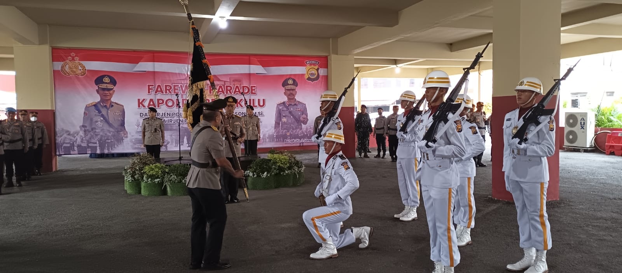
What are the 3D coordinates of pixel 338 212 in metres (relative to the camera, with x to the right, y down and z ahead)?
(0.28, 0.78, 4.19)

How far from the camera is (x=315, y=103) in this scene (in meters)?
14.8

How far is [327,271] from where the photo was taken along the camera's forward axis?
3.97 metres

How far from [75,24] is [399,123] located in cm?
973

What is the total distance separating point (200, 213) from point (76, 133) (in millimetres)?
10028

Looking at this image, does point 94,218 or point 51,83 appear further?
point 51,83

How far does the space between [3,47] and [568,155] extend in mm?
20417

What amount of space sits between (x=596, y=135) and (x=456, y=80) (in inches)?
486

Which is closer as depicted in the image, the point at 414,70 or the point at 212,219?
the point at 212,219

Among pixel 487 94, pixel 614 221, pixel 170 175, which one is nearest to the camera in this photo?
pixel 614 221

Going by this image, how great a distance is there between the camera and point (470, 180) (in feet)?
16.4

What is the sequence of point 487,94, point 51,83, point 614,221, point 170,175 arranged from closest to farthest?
point 614,221, point 170,175, point 51,83, point 487,94

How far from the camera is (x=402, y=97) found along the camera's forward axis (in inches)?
244

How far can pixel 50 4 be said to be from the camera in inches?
320

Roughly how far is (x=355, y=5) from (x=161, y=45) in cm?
628

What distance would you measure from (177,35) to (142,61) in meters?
1.36

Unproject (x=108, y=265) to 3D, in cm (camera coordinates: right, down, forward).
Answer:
(-210, 133, 424)

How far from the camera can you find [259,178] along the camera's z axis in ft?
28.0

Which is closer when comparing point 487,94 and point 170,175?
point 170,175

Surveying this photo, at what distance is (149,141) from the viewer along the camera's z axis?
10461mm

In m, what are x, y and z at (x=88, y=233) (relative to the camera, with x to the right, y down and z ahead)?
(-2.98, 1.29, 5.45)

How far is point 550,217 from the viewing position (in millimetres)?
5828

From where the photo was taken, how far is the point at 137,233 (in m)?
5.37
